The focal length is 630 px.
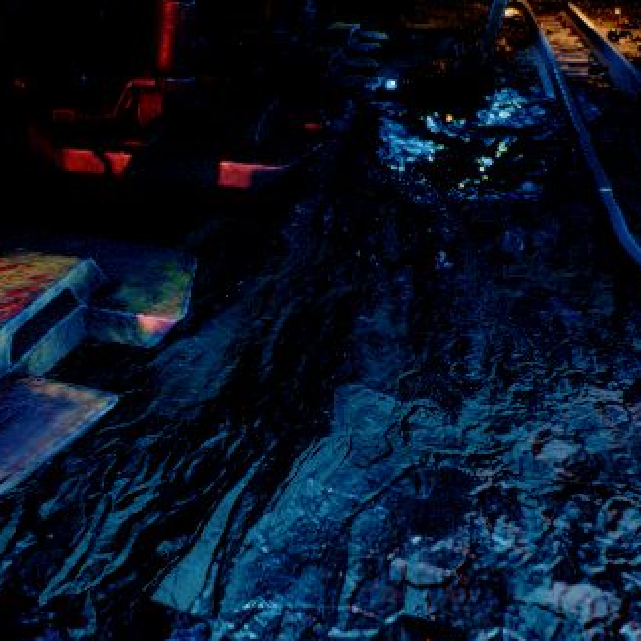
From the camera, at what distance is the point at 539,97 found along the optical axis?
739cm

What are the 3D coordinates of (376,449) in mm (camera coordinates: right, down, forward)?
(179, 440, 2103)

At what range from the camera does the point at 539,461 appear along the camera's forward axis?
2141 mm

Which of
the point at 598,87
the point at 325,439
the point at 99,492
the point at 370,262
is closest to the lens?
the point at 99,492

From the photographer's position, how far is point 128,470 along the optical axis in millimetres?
1845

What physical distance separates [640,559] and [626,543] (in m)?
0.06

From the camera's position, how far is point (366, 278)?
321cm

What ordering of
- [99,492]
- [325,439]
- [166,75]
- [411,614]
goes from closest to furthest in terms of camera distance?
[411,614]
[99,492]
[325,439]
[166,75]

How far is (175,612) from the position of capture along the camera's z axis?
1.38 meters

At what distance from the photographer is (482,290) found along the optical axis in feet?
10.5

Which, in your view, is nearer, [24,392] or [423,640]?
[423,640]

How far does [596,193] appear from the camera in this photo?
4.30 m

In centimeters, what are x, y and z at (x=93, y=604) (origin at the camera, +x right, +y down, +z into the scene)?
(-56, 70, 143)

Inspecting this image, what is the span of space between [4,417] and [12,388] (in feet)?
0.50

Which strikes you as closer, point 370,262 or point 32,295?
point 32,295

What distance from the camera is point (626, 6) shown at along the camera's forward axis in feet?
55.9

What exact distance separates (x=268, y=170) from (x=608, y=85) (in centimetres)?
583

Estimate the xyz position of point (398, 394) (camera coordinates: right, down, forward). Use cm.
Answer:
(28, 29, 239)

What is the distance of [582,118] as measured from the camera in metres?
6.30

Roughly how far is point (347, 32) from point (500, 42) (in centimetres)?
402

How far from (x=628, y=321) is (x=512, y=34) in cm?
1054

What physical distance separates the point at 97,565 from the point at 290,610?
51 cm

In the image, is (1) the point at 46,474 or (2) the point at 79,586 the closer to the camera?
(2) the point at 79,586
